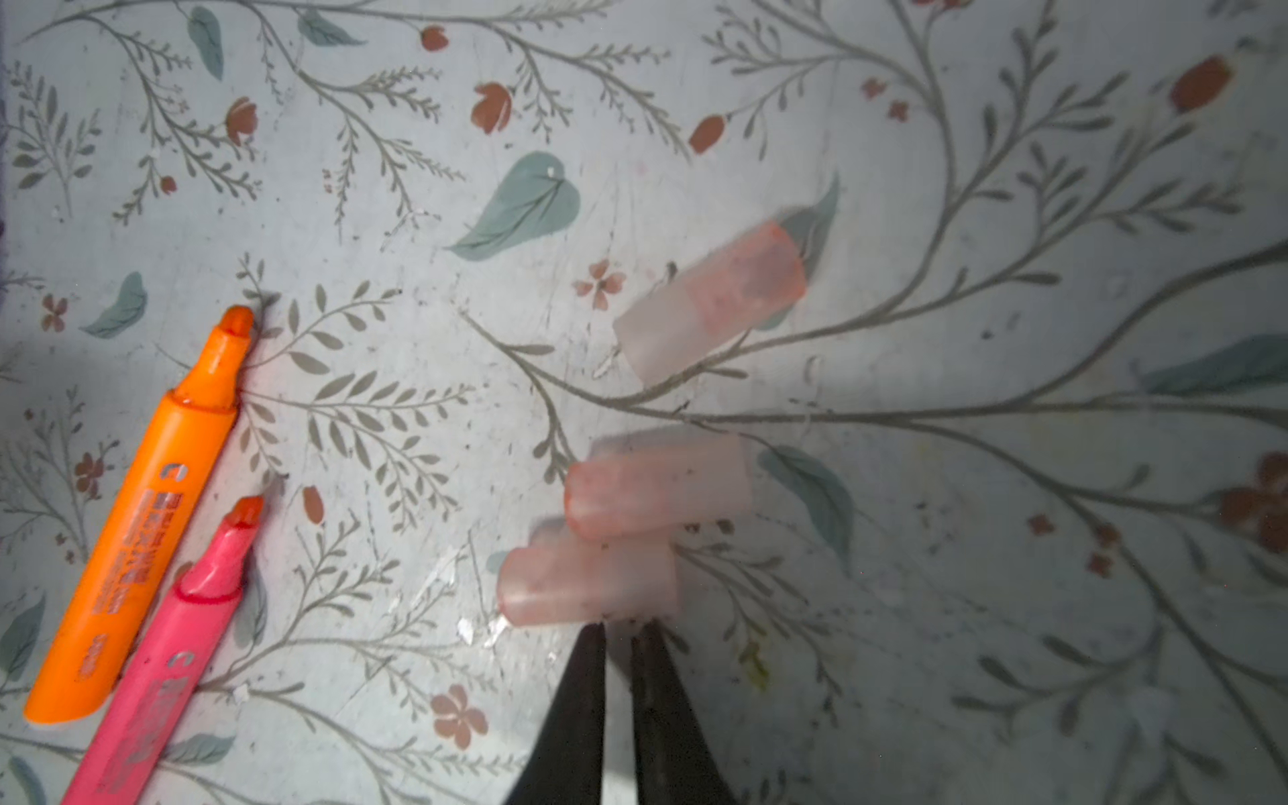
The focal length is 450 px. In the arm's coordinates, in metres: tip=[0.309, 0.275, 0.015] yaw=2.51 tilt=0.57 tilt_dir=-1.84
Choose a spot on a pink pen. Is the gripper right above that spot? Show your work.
Pink pen: at (175, 649)
Spot straight below the gripper: (630, 645)
Offset right in the picture ≈ -0.114 m
Offset up in the picture ≈ -0.009 m
Picture right, in the arm's axes = (cos(yaw), sin(yaw)) = (cos(2.51), sin(2.51)) = (-0.807, 0.590)
Picture up, in the arm's axes = (-sin(yaw), cos(yaw)) = (-0.590, -0.807)
Move = offset right × picture right + offset up × picture up = -0.114 × (-0.807, 0.590) + (-0.009) × (-0.590, -0.807) = (0.097, -0.060) m
New position = tip + move = (0.309, 0.275) + (0.097, -0.060) = (0.406, 0.215) m
Length of the move = √(0.097² + (-0.060)²) = 0.114 m
Lined up (within 0.02 m)? 0.114 ≥ 0.02, so no
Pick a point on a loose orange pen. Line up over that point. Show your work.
Loose orange pen: at (139, 517)
Spot straight below the gripper: (630, 645)
Offset right in the picture ≈ -0.126 m
Offset up in the picture ≈ 0.021 m
Picture right, in the arm's axes = (cos(yaw), sin(yaw)) = (cos(2.51), sin(2.51)) = (-0.807, 0.590)
Picture up, in the arm's axes = (-sin(yaw), cos(yaw)) = (-0.590, -0.807)
Move = offset right × picture right + offset up × picture up = -0.126 × (-0.807, 0.590) + 0.021 × (-0.590, -0.807) = (0.089, -0.091) m
New position = tip + move = (0.309, 0.275) + (0.089, -0.091) = (0.398, 0.184) m
Length of the move = √(0.089² + (-0.091)²) = 0.127 m
Already lined up (within 0.02 m)? 0.127 ≥ 0.02, so no
